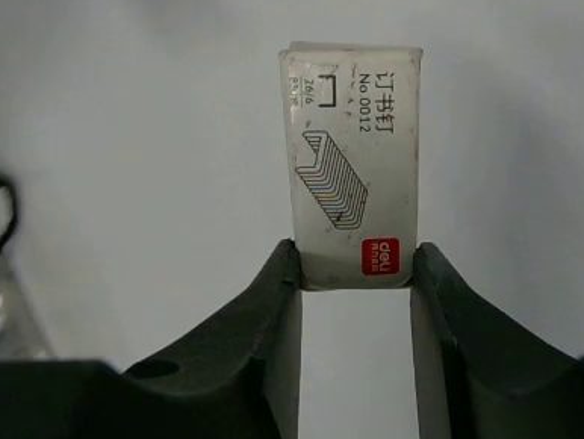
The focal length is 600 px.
Operator: 0.042 m: is the white box wider than that?
1) No
2) Yes
Robot: 1
Operator: What's the overall length of the white box?
1) 0.053 m
2) 0.081 m
Robot: 1
